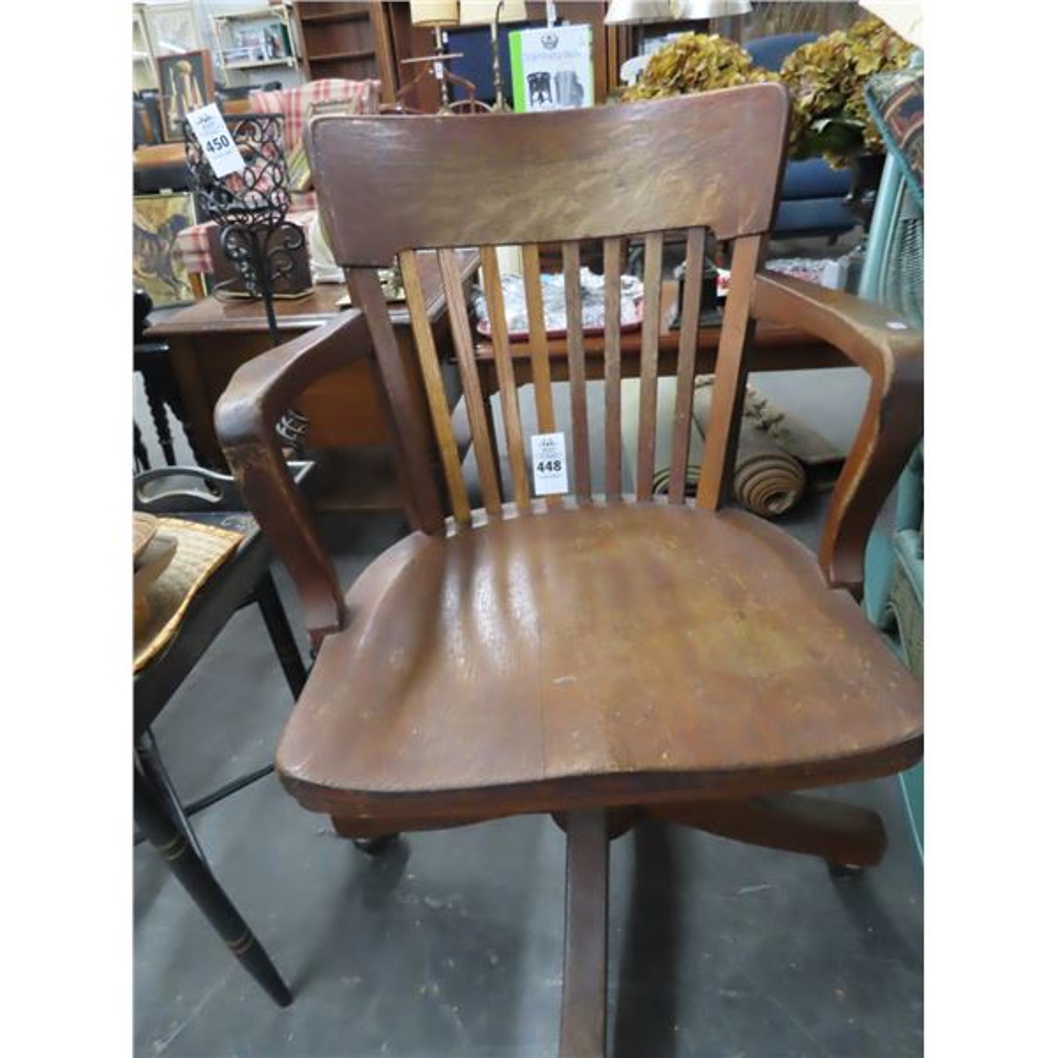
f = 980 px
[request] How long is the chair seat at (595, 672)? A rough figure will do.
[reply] approximately 0.51 m
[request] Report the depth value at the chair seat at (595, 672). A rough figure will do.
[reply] approximately 0.85 m
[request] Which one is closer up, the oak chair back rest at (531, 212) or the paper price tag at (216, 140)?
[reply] the oak chair back rest
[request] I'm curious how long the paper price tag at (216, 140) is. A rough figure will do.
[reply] approximately 0.09 m
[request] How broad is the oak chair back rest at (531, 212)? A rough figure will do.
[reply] approximately 0.44 m
